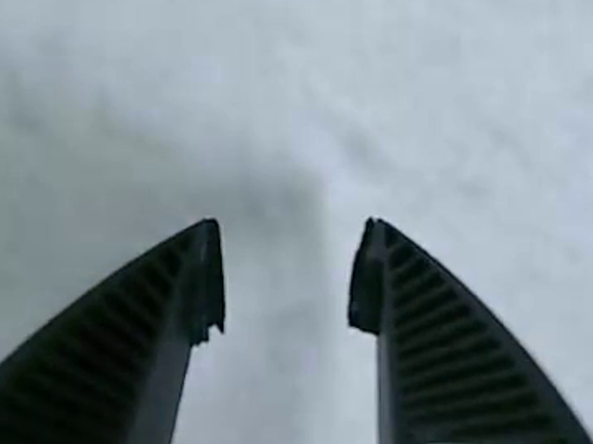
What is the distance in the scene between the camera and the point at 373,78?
0.138 metres

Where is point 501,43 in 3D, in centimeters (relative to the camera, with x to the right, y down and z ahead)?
(3.8, -3.3, 13.9)

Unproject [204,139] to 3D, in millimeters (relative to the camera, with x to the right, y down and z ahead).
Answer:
(-17, -15, 138)

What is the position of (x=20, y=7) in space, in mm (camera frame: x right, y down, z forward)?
(-49, -38, 129)

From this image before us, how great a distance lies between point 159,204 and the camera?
14.1 cm

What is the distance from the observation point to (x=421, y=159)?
14.4 cm

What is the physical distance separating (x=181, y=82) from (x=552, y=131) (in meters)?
0.072

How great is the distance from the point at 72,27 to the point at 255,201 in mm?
46

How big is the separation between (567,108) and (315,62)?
50 mm

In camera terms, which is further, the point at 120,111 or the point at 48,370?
the point at 120,111

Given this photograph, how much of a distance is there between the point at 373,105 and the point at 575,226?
0.048 m

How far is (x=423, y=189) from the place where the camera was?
14.5 cm

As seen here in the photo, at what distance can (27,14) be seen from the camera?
5.07 inches

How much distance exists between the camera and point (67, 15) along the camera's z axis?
13.0 centimetres

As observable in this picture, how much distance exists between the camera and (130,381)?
9.7 cm

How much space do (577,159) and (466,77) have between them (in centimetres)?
2.8

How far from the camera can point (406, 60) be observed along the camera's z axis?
0.453 feet

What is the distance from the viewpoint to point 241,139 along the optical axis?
0.456 ft

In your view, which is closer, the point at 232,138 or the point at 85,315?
the point at 85,315
